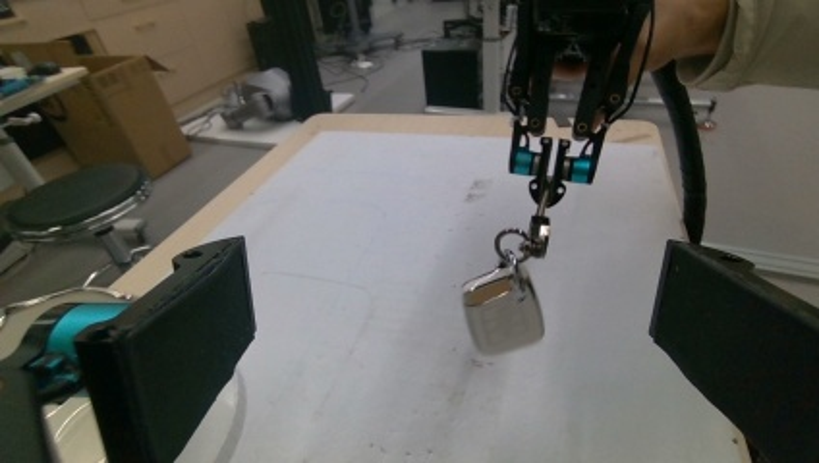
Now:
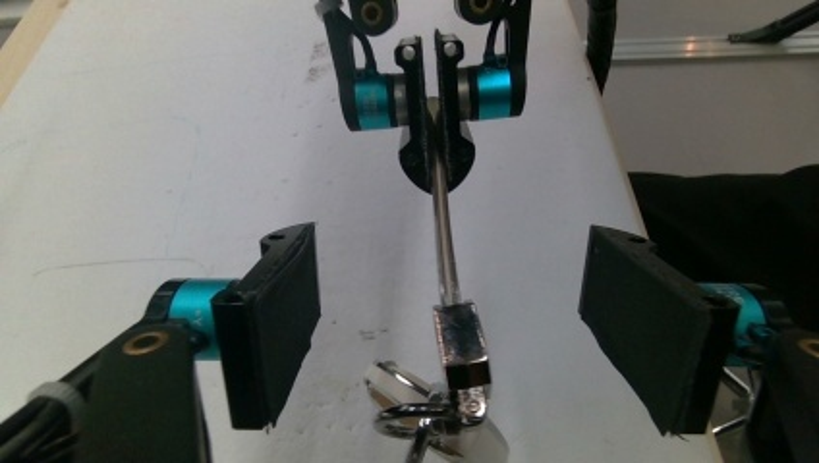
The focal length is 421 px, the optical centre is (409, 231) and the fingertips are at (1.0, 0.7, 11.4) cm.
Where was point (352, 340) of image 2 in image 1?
[465, 364]
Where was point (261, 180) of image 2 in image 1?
[421, 252]
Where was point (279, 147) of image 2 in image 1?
[437, 235]
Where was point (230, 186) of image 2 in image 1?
[399, 251]
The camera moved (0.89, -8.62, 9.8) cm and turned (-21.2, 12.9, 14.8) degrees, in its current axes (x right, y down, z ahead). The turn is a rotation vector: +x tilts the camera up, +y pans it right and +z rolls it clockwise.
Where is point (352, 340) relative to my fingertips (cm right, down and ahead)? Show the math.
In image 1: (465, 364)
Lens distortion: small
Without the rotation = (465, 364) rotated by (21.2, -12.9, -14.8) degrees = (380, 199)
Shift in y = 199 - 340 = -141 px
Pixels from centre = 199 - 231 = -32 px
Depth = (focal length × move down - pixels from centre × move ahead) / shift = (421 × (-8.62) - (-32) × 9.8) / (-141) = (-3629.02 - (-313.6)) / (-141) = -3315.42 / (-141) = 23.5 cm
Right of the camera = (x - centre x) × depth / focal length = (352 - 409) × 23.5 / 421 = -3.2 cm
Down from the camera = (y - centre y) × depth / focal length = (340 - 231) × 23.5 / 421 = 6.1 cm
From the fingertips = (right, down, depth) - fingertips = (-3.2, 6.1, 23.5) - (1.0, 0.7, 11.4) = (-4.2, 5.4, 12.1) cm
If I closed now, would that point be between the fingertips? no
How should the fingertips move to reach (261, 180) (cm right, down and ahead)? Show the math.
In image 1: (421, 252)
Lens distortion: small
Without the rotation = (421, 252) rotated by (21.2, -12.9, -14.8) degrees = (307, 100)
Shift in y = 100 - 180 = -80 px
Pixels from centre = 100 - 231 = -131 px
Depth = (focal length × move down - pixels from centre × move ahead) / shift = (421 × (-8.62) - (-131) × 9.8) / (-80) = (-3629.02 - (-1283.8)) / (-80) = -2345.22 / (-80) = 29.3 cm
Right of the camera = (x - centre x) × depth / focal length = (261 - 409) × 29.3 / 421 = -10.3 cm
Down from the camera = (y - centre y) × depth / focal length = (180 - 231) × 29.3 / 421 = -3.5 cm
From the fingertips = (right, down, depth) - fingertips = (-10.3, -3.5, 29.3) - (1.0, 0.7, 11.4) = (-11.3, -4.2, 17.9) cm
If I closed now, would that point be between the fingertips? no
